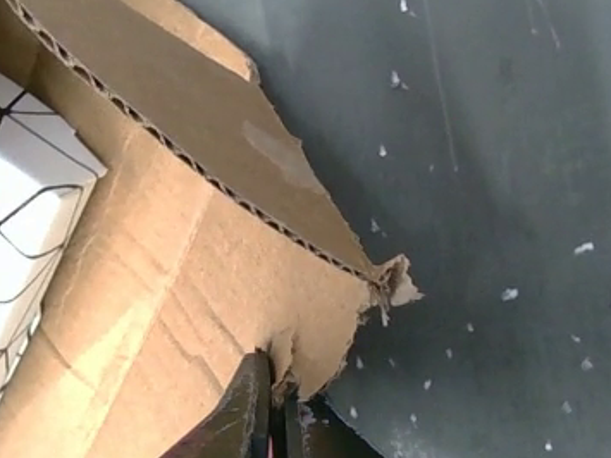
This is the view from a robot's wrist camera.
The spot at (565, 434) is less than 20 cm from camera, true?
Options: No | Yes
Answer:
Yes
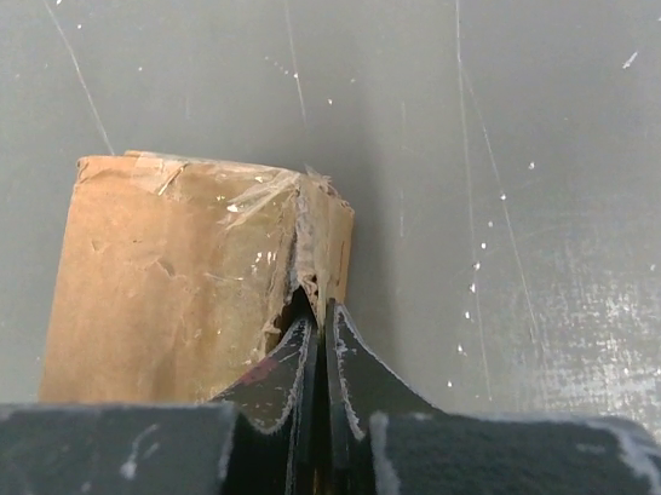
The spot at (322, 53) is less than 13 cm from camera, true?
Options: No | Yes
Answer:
No
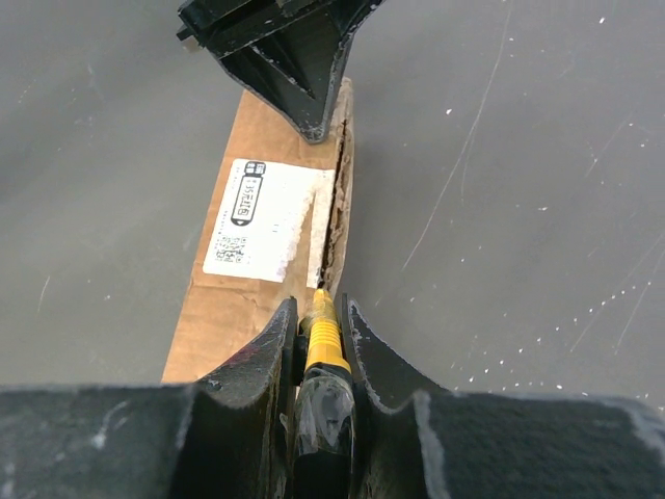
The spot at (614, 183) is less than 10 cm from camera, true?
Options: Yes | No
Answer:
No
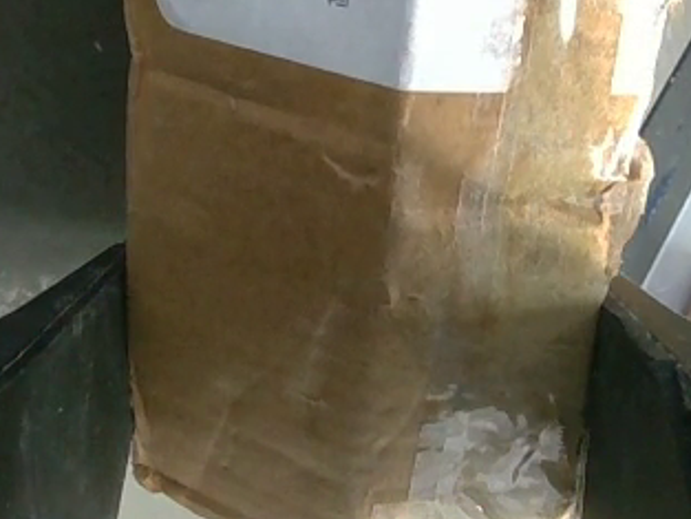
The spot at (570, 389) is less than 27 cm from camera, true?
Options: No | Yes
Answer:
Yes
